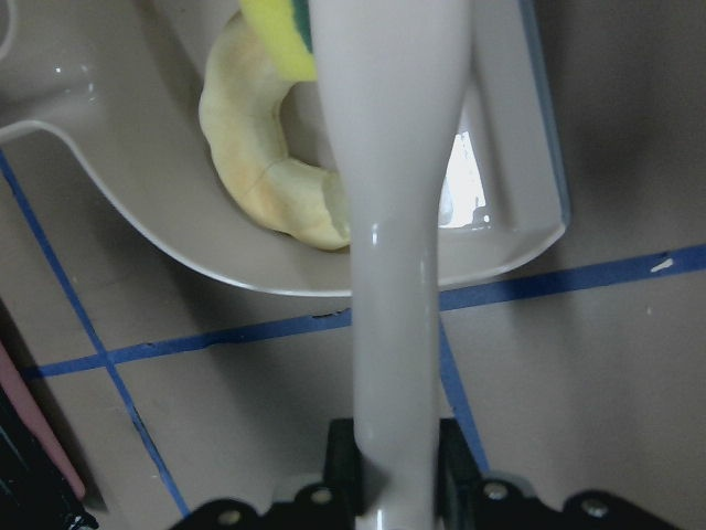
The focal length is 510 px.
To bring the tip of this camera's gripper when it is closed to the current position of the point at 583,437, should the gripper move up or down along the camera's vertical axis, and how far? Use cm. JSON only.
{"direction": "down", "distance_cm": 2.1}

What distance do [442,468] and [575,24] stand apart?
0.15m

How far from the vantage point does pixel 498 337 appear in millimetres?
233

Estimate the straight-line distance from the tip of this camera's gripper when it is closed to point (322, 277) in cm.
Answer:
7.5

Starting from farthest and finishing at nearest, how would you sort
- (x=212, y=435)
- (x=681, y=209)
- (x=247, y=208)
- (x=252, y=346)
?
(x=212, y=435) > (x=252, y=346) > (x=247, y=208) > (x=681, y=209)

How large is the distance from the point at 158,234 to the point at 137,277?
118 millimetres

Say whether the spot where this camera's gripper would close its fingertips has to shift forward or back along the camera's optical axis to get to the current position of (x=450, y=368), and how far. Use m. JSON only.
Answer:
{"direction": "forward", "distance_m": 0.088}

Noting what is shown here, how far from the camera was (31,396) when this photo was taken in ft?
1.32

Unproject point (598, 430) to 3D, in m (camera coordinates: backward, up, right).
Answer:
(-0.231, -0.074, 0.110)

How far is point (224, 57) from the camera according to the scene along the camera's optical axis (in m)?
0.20

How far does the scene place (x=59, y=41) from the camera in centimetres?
19.4

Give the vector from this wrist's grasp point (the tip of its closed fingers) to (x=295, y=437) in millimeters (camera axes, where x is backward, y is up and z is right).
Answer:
(-148, -45, -48)

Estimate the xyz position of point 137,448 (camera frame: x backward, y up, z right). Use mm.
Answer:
(-378, -134, -161)

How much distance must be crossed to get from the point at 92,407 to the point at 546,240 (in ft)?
1.14

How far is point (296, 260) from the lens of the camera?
21.8cm

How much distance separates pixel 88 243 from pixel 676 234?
0.31 metres

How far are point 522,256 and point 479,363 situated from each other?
0.227 ft

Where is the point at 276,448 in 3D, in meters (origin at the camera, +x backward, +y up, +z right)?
(-0.319, -0.113, -0.049)

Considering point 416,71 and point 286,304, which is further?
point 286,304

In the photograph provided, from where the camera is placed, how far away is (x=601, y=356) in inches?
8.58

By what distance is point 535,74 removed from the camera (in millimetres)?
187

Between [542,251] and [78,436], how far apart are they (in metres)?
0.38

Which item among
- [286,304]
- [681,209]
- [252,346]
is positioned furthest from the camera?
[252,346]

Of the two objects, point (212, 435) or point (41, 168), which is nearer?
point (41, 168)

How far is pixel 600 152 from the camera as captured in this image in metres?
0.19

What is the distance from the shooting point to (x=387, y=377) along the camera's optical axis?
0.415 ft

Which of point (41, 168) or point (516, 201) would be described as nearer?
point (516, 201)
